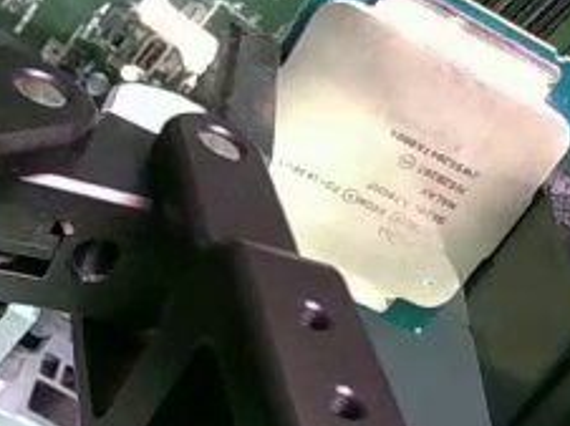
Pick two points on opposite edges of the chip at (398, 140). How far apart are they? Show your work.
Physical size ≈ 4.1 cm
Opposite edges: (277, 70), (520, 210)
Size in pixels = √((520 − 277)² + (210 − 70)²) = 280 px
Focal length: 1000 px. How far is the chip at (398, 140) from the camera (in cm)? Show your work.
Distance from the camera = focal length × physical size ÷ size in pixels = 1000 × 4.1 ÷ 280 = 14.6 cm
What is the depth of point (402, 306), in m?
0.156
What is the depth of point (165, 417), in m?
0.095
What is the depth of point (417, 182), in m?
0.149
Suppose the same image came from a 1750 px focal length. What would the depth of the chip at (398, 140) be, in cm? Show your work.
Distance from the camera = focal length × physical size ÷ size in pixels = 1750 × 4.1 ÷ 280 = 25.6 cm
